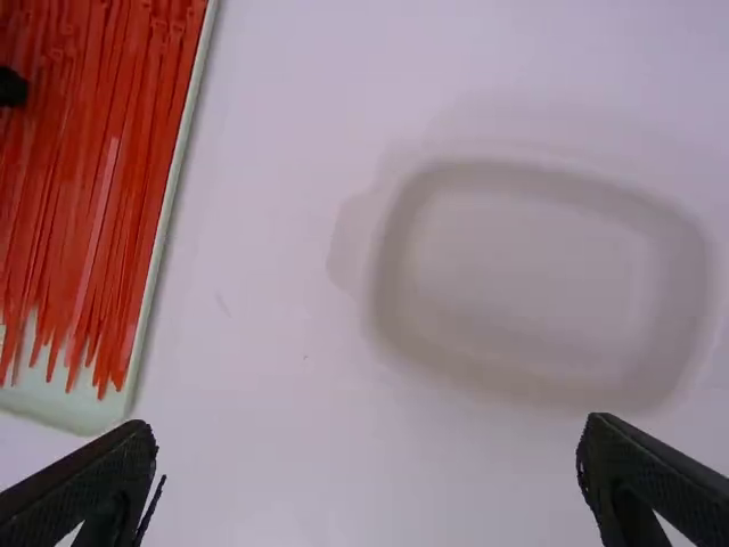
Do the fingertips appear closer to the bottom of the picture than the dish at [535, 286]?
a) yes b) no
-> a)
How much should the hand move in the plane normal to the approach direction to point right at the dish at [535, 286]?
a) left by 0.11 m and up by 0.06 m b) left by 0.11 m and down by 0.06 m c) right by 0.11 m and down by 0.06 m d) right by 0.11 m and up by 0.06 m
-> c)
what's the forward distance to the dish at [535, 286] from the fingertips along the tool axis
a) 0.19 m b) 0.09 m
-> a)
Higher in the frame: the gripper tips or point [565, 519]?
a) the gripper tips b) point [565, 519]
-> a)
